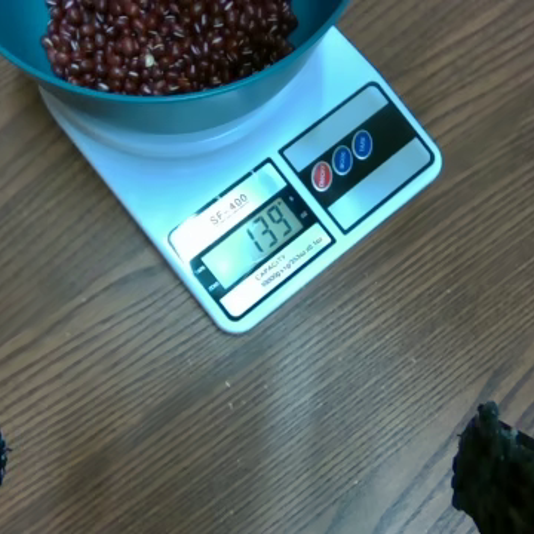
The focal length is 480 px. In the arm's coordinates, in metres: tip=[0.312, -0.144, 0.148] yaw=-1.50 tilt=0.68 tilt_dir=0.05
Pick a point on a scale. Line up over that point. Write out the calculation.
Scale: at (255, 195)
Going straight down, the gripper lands at: (232, 400)
Error right in the image: about 0.010 m
Error up in the image: about 0.103 m
Image right, in the arm's axes = (cos(yaw), sin(yaw)) = (cos(-1.50), sin(-1.50)) = (0.071, -0.997)
Image up, in the arm's axes = (-sin(yaw), cos(yaw)) = (0.997, 0.071)
Move = error right * image right + error up * image up = 0.010 * (0.071, -0.997) + 0.103 * (0.997, 0.071) = (0.103, -0.003) m
New position = tip + move = (0.312, -0.144) + (0.103, -0.003) = (0.415, -0.147) m
Length of the move = sqrt(0.103^2 + (-0.003)^2) = 0.103 m
Already lined up (within 0.02 m)? 0.103 >= 0.02, so no
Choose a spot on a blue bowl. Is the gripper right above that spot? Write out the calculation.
Blue bowl: at (8, 21)
Going straight down, the gripper lands at: (232, 400)
Error right in the image: about -0.098 m
Error up in the image: about 0.159 m
Image right, in the arm's axes = (cos(yaw), sin(yaw)) = (cos(-1.50), sin(-1.50)) = (0.071, -0.997)
Image up, in the arm's axes = (-sin(yaw), cos(yaw)) = (0.997, 0.071)
Move = error right * image right + error up * image up = -0.098 * (0.071, -0.997) + 0.159 * (0.997, 0.071) = (0.152, 0.109) m
New position = tip + move = (0.312, -0.144) + (0.152, 0.109) = (0.464, -0.035) m
Length of the move = sqrt(0.152^2 + 0.109^2) = 0.187 m
Lined up (within 0.02 m)? 0.187 >= 0.02, so no
